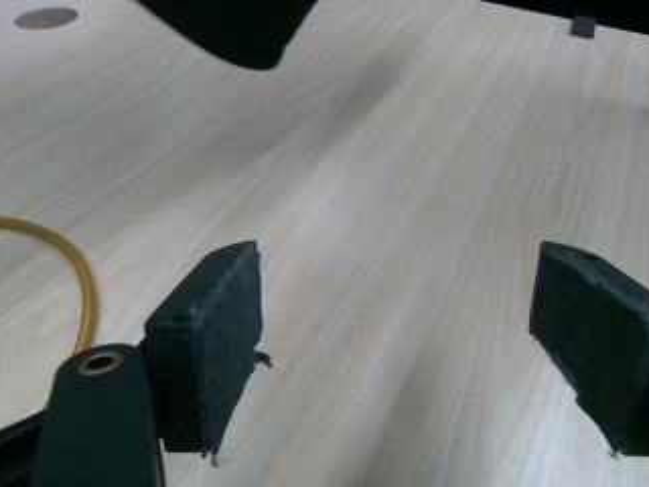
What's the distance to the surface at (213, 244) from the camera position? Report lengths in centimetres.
22.3
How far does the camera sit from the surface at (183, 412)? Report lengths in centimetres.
7.4
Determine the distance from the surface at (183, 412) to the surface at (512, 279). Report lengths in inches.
6.8
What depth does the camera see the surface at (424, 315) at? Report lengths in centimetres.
19.2
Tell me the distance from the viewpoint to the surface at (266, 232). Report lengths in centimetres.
22.8
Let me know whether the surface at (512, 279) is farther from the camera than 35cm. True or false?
False.
